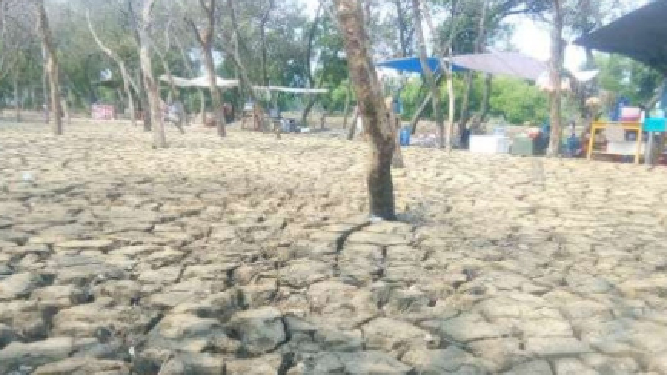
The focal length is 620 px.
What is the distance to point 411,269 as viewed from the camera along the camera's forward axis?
4.01 meters

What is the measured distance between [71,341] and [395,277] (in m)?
1.87

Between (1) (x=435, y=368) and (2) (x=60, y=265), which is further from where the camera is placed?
(2) (x=60, y=265)

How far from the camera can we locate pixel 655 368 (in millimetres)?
2623

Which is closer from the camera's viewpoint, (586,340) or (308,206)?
(586,340)

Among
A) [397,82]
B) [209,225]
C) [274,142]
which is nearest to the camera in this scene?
[209,225]

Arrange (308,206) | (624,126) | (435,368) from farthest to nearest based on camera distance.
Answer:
1. (624,126)
2. (308,206)
3. (435,368)

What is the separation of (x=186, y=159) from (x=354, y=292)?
300 inches

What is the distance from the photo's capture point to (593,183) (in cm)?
836

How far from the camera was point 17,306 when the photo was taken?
3.12 meters

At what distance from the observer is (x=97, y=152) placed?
1142 centimetres

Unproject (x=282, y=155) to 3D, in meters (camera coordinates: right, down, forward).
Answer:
(-0.98, -0.60, 11.90)

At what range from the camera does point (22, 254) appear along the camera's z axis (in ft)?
13.4

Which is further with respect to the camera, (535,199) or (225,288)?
(535,199)

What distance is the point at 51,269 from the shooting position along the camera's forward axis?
3.77 metres

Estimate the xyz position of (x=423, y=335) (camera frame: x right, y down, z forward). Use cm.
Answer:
(43, 70, 297)

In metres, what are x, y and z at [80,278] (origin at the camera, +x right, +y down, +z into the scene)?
(-1.44, 0.52, 3.62)

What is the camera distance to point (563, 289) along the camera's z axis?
3654 millimetres

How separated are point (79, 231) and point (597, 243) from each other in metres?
3.97

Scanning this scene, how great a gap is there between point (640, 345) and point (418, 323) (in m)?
1.02

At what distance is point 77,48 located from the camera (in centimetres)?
3500

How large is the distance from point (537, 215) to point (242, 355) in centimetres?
401

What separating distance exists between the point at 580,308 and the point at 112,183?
18.6 feet
